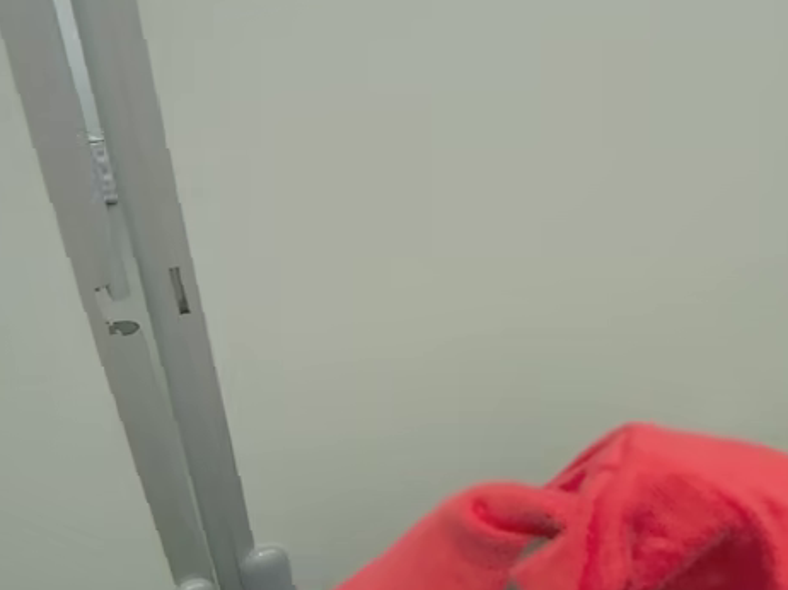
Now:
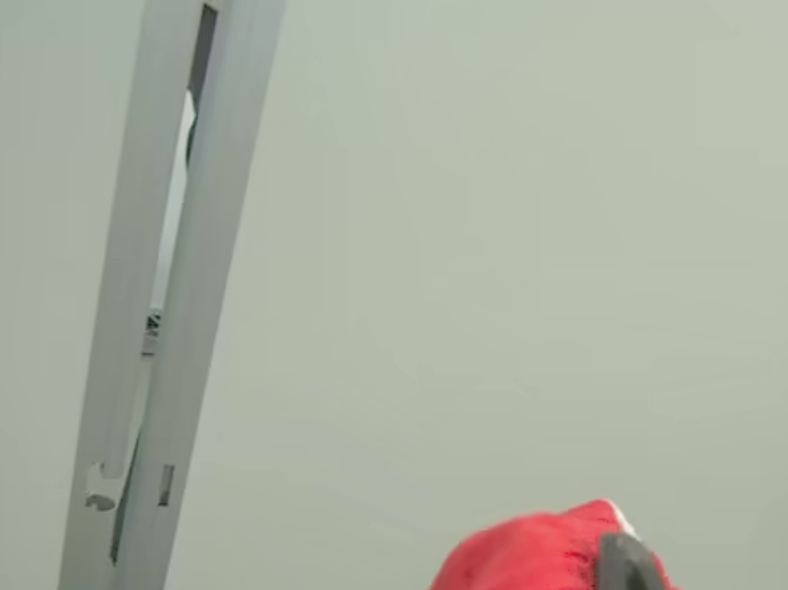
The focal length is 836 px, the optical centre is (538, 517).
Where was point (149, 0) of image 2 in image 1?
out of view
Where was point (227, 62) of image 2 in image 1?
out of view
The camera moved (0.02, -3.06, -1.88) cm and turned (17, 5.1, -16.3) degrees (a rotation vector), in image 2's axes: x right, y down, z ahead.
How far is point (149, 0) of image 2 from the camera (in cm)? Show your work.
Match in image 1: out of view, so can't triangulate
Depth by eye ≈ 38.5 cm
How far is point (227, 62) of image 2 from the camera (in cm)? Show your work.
Match in image 1: out of view, so can't triangulate
Depth by eye ≈ 41.8 cm
